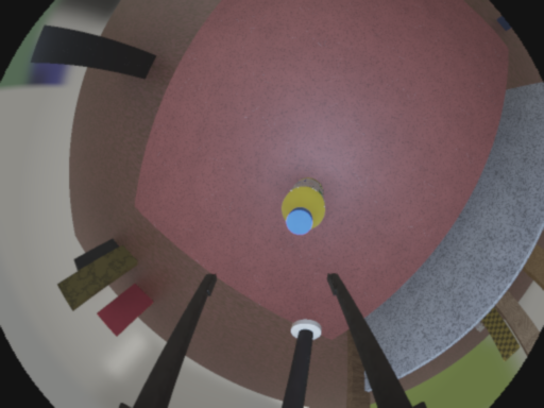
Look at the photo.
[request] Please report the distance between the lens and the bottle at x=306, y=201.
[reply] 230mm
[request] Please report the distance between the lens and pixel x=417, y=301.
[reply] 408mm
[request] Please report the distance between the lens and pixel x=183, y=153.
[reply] 407mm
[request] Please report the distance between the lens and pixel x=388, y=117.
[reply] 278mm
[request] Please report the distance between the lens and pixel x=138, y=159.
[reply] 1547mm
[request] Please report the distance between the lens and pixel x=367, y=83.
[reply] 269mm
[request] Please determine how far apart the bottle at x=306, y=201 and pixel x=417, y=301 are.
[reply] 558mm
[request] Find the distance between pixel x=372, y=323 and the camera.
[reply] 533mm
